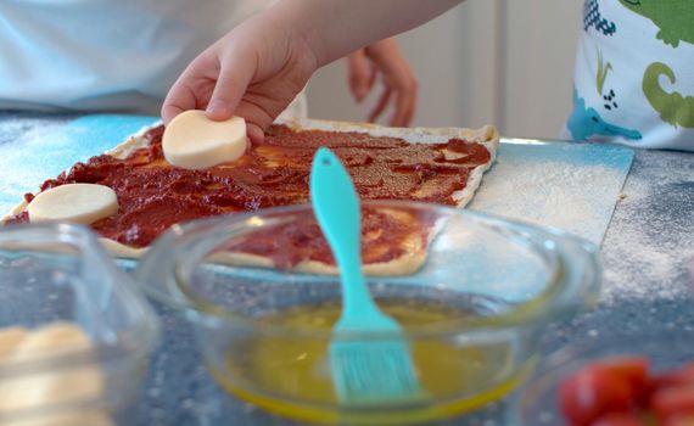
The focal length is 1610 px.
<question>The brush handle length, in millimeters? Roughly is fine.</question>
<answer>126</answer>
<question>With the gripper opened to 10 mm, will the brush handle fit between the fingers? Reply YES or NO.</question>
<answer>NO</answer>
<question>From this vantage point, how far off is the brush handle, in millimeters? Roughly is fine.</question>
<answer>1089</answer>
